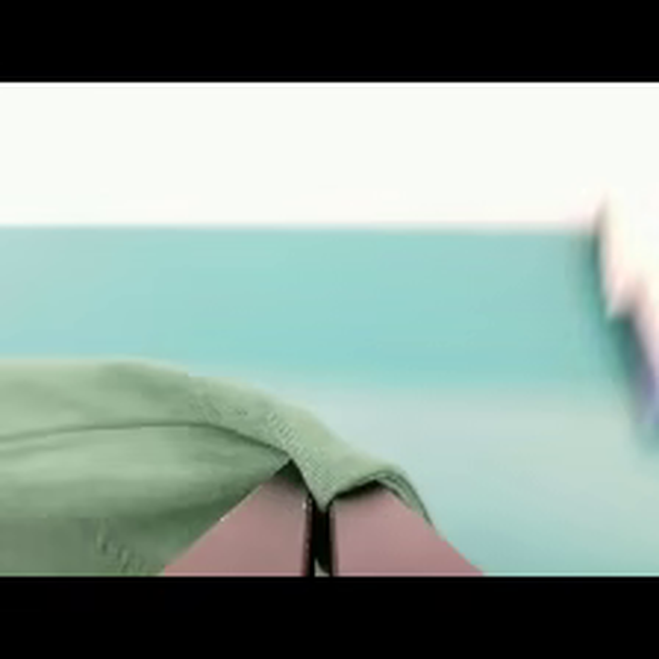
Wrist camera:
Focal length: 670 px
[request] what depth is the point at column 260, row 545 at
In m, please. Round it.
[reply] 0.11 m.
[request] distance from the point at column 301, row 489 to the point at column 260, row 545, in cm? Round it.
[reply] 3 cm.
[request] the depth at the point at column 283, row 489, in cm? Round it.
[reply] 14 cm.
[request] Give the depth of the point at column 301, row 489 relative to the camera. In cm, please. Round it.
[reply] 14 cm.
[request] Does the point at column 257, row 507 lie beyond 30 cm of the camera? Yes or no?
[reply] No.
